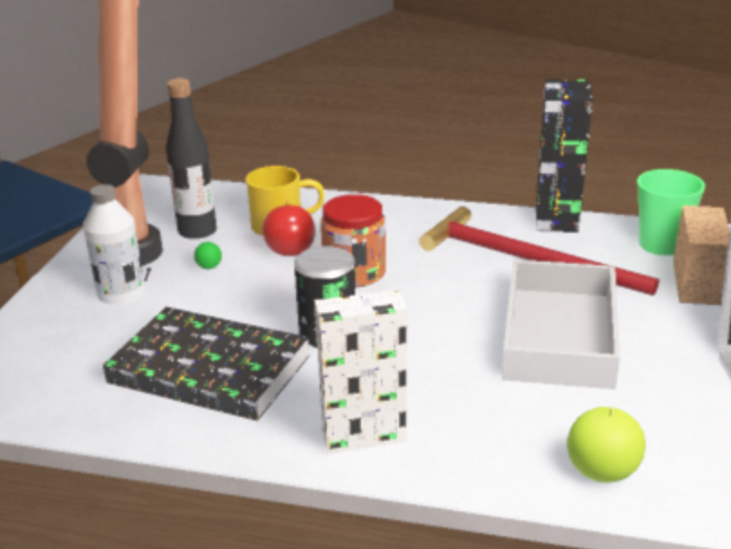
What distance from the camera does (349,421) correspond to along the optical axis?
1062 millimetres

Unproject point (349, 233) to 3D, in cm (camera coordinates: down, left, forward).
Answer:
(-5.3, 2.1, 133.3)

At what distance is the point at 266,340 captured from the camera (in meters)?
1.224

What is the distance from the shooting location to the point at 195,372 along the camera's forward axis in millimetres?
1169

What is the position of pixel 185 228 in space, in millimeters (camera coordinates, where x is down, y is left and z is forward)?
(-68, 269, 1507)

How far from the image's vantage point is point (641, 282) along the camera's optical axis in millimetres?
1334

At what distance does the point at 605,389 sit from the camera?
1.168 m

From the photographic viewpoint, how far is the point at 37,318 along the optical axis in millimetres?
1331

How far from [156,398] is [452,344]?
0.367m

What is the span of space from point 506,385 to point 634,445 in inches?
8.49

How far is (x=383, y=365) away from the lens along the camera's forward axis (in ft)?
3.395

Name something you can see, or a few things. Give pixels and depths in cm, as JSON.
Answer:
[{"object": "cup", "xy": [665, 208], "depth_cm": 139.0}, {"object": "book", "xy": [208, 362], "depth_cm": 118.7}, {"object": "jar", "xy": [358, 233], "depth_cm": 133.3}, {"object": "box", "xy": [701, 255], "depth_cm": 128.7}]

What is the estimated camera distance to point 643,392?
1160mm

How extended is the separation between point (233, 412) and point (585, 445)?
39.6cm
